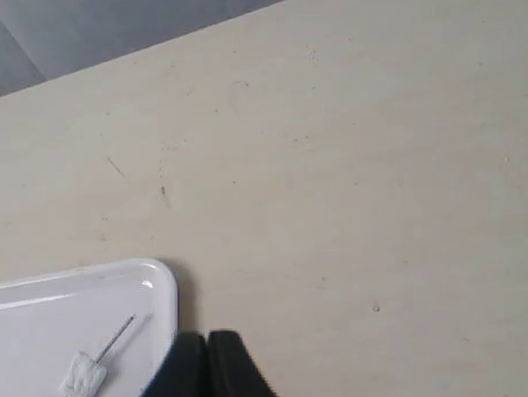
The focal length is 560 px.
Operator: Which direction, left or right, aligns the end effector with the tray at pixel x=1, y=342?
Robot: left
Operator: Along the approach direction, how far is the tray at pixel x=1, y=342 past the fingertips, in cm?
Robot: 24.9cm
